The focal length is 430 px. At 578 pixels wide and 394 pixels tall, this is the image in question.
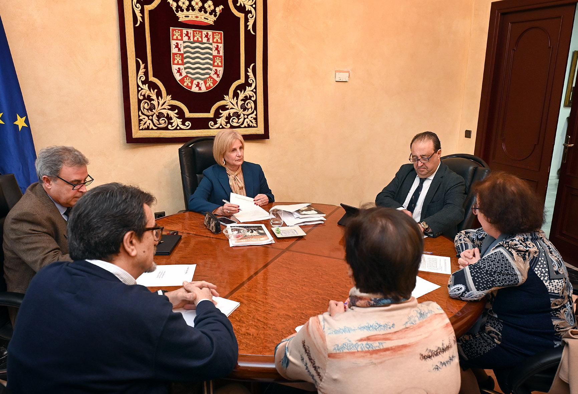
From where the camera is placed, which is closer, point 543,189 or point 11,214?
point 11,214

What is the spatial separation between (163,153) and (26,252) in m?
1.88

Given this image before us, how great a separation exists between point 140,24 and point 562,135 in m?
4.84

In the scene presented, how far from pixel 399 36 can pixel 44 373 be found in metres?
4.12

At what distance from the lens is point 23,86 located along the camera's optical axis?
115 inches

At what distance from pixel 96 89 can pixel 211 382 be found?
2.57 m

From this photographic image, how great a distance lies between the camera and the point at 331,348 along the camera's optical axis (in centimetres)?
98

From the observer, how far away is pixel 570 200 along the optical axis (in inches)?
149

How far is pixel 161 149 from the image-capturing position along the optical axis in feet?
11.4

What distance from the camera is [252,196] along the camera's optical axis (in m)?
3.01

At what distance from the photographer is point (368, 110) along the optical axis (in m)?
4.27

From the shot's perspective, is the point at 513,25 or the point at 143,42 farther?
the point at 513,25

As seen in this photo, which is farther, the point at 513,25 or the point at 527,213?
the point at 513,25

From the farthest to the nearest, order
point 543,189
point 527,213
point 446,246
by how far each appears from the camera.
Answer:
point 543,189 > point 446,246 > point 527,213

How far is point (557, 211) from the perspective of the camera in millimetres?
3891

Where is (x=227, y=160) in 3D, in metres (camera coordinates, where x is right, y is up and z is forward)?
(-0.42, 0.24, 2.91)

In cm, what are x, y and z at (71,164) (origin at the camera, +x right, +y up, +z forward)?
(-94, 14, 186)

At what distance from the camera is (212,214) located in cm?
241

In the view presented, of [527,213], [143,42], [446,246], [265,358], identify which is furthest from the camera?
[143,42]

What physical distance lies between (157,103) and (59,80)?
677 millimetres

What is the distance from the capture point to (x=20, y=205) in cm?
176

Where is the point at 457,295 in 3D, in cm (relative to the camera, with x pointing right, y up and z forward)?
(61, -35, 155)

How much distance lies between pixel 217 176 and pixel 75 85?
49.0 inches
